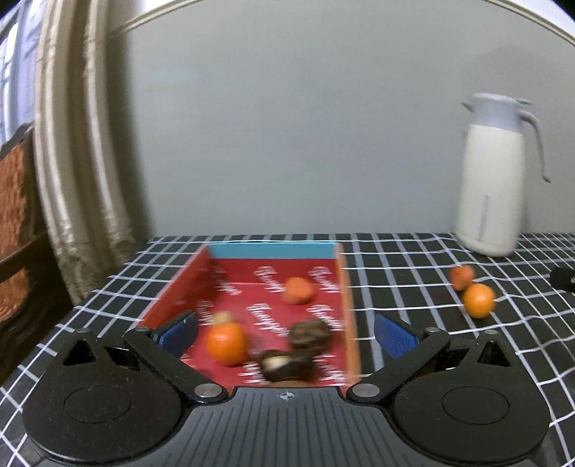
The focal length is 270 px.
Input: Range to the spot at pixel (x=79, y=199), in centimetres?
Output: The spot at pixel (x=79, y=199) sits about 45.4 centimetres away.
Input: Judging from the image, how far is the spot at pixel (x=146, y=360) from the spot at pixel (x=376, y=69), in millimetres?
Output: Just about 513 millimetres.
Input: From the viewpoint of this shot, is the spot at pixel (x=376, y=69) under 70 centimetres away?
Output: Yes.
